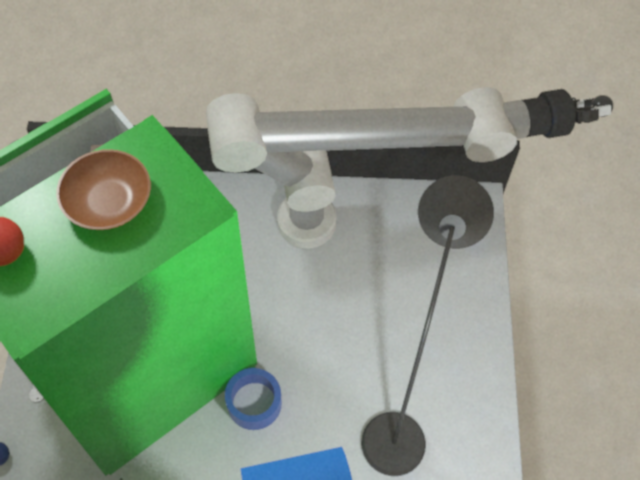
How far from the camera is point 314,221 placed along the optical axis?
1747mm

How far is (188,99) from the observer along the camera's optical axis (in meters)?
2.76

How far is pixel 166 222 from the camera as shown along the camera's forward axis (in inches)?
46.04

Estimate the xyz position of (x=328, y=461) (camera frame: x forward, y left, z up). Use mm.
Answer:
(1001, -9, -244)

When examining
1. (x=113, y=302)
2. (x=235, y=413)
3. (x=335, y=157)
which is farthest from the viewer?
(x=335, y=157)

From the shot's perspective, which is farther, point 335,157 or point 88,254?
point 335,157

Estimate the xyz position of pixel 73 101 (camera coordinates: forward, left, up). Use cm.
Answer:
(274.8, 74.6, 41.9)

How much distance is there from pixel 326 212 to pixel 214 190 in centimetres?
61.6

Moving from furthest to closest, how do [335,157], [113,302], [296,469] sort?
1. [335,157]
2. [113,302]
3. [296,469]

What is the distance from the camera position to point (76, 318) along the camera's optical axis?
1104mm

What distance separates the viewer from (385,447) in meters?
1.59

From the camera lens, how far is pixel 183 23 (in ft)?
9.51

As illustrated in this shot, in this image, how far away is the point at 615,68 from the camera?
111.70 inches

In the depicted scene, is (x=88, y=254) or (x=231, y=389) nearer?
(x=88, y=254)

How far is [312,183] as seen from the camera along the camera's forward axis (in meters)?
1.60

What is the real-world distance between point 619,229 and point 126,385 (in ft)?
5.52

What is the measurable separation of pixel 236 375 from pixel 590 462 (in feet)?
3.55

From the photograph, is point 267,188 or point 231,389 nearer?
point 231,389

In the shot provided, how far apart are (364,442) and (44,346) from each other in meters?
0.68

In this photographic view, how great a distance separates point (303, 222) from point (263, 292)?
0.15m

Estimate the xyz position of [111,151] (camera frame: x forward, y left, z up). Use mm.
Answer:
(1187, 272, 116)

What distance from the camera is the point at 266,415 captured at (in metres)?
1.58

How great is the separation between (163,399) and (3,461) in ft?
1.05
